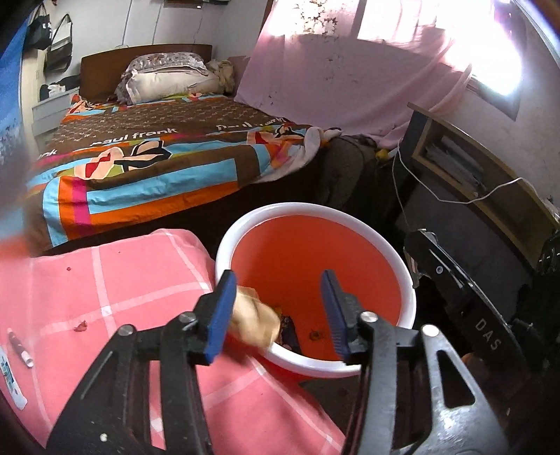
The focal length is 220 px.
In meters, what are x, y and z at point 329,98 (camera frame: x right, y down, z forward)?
(0.287, -0.679, 1.005)

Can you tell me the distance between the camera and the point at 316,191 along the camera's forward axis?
0.798 m

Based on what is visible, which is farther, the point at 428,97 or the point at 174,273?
the point at 428,97

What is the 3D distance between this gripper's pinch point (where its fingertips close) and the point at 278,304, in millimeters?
389

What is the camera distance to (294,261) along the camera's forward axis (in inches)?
15.92

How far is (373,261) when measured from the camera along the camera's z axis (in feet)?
1.095

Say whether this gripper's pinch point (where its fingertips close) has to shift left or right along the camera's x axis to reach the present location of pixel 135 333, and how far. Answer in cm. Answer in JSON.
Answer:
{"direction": "left", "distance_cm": 5.5}

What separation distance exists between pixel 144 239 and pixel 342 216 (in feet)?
1.017

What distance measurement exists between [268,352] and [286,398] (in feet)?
0.161

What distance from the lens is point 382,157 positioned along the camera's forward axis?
651mm

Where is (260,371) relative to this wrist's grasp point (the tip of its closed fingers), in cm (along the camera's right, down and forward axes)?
(-1.4, 9.5, 2.7)

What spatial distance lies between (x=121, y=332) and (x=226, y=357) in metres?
0.114

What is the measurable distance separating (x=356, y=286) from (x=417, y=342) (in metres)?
0.323

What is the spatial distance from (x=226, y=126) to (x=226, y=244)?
2.677 feet

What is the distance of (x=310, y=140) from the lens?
70.3cm

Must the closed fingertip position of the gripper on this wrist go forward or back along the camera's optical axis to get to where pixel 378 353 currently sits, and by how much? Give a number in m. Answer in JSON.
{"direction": "back", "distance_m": 0.076}

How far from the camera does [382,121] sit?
0.800 meters

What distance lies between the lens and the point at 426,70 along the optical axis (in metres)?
0.560

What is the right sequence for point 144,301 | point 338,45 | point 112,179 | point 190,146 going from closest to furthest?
point 144,301 < point 112,179 < point 190,146 < point 338,45

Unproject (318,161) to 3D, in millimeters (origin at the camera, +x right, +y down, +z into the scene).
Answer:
(147, -216, 724)

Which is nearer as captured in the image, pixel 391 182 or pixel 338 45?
pixel 391 182

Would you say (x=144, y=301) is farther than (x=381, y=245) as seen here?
No

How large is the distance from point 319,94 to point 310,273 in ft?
3.445

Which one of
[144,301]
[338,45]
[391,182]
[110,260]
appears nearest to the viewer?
[144,301]

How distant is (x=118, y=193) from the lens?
1.278ft

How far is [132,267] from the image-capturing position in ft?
0.593

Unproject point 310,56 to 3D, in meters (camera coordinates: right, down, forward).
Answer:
(0.206, -0.999, 0.992)
